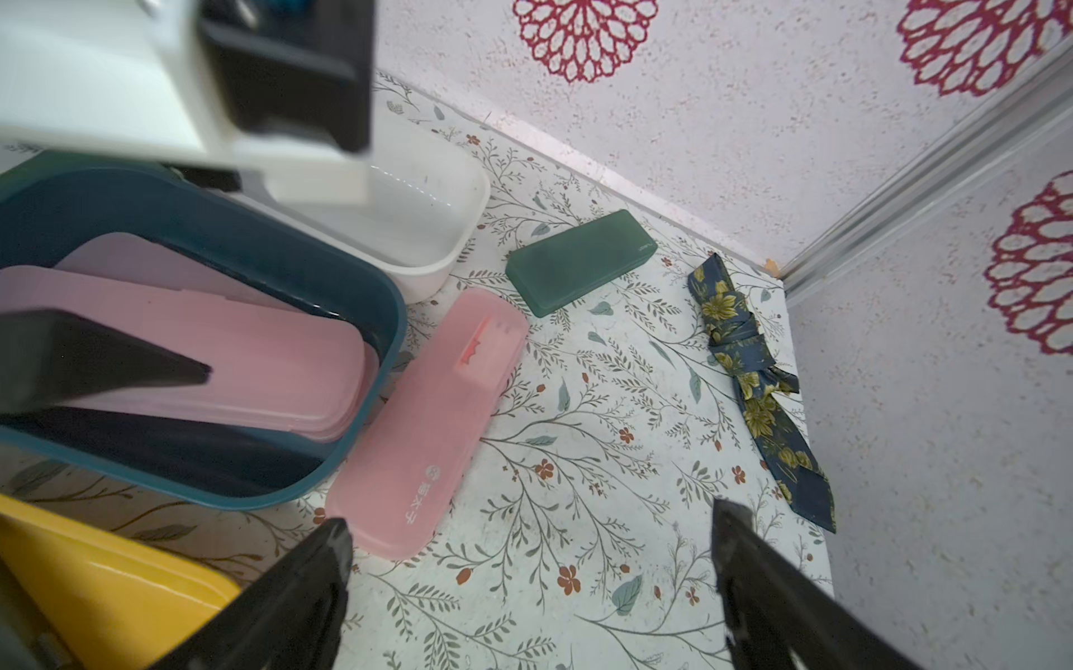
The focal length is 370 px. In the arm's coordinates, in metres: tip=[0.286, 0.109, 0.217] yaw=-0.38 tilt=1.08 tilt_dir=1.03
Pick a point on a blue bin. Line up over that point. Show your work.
Blue bin: at (139, 445)
Where the gripper would land: (444, 577)
Error right in the image ≈ -0.201 m
Error up in the image ≈ 0.060 m
Image right, in the arm's axes = (cos(yaw), sin(yaw)) = (cos(-0.38), sin(-0.38)) = (0.929, -0.371)
Image up, in the arm's axes = (-sin(yaw), cos(yaw)) = (0.371, 0.929)
Move = error right * image right + error up * image up = -0.201 * (0.929, -0.371) + 0.060 * (0.371, 0.929) = (-0.164, 0.130) m
New position = tip + move = (0.286, 0.109) + (-0.164, 0.130) = (0.122, 0.239) m
Distance to move = sqrt((-0.164)^2 + 0.130^2) = 0.209 m
Lined up to begin with (within 0.02 m)? 0.209 >= 0.02, so no
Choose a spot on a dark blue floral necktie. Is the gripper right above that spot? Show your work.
Dark blue floral necktie: at (735, 343)
Where the gripper would land: (444, 577)
Error right in the image ≈ 0.287 m
Error up in the image ≈ 0.214 m
Image right, in the arm's axes = (cos(yaw), sin(yaw)) = (cos(-0.38), sin(-0.38)) = (0.929, -0.371)
Image up, in the arm's axes = (-sin(yaw), cos(yaw)) = (0.371, 0.929)
Move = error right * image right + error up * image up = 0.287 * (0.929, -0.371) + 0.214 * (0.371, 0.929) = (0.346, 0.092) m
New position = tip + move = (0.286, 0.109) + (0.346, 0.092) = (0.632, 0.201) m
Distance to move = sqrt(0.346^2 + 0.092^2) = 0.358 m
Lined up (within 0.02 m)? 0.358 >= 0.02, so no
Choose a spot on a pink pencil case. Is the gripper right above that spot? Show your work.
Pink pencil case: at (400, 475)
Where the gripper would land: (444, 577)
Error right in the image ≈ -0.041 m
Error up in the image ≈ 0.055 m
Image right, in the arm's axes = (cos(yaw), sin(yaw)) = (cos(-0.38), sin(-0.38)) = (0.929, -0.371)
Image up, in the arm's axes = (-sin(yaw), cos(yaw)) = (0.371, 0.929)
Move = error right * image right + error up * image up = -0.041 * (0.929, -0.371) + 0.055 * (0.371, 0.929) = (-0.018, 0.066) m
New position = tip + move = (0.286, 0.109) + (-0.018, 0.066) = (0.268, 0.175) m
Distance to move = sqrt((-0.018)^2 + 0.066^2) = 0.068 m
Lined up (within 0.02 m)? 0.068 >= 0.02, so no
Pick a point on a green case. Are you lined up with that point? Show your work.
Green case: at (564, 266)
Where the gripper would land: (444, 577)
Error right in the image ≈ 0.088 m
Error up in the image ≈ 0.273 m
Image right, in the arm's axes = (cos(yaw), sin(yaw)) = (cos(-0.38), sin(-0.38)) = (0.929, -0.371)
Image up, in the arm's axes = (-sin(yaw), cos(yaw)) = (0.371, 0.929)
Move = error right * image right + error up * image up = 0.088 * (0.929, -0.371) + 0.273 * (0.371, 0.929) = (0.183, 0.221) m
New position = tip + move = (0.286, 0.109) + (0.183, 0.221) = (0.469, 0.330) m
Distance to move = sqrt(0.183^2 + 0.221^2) = 0.287 m
Lined up (within 0.02 m)? 0.287 >= 0.02, so no
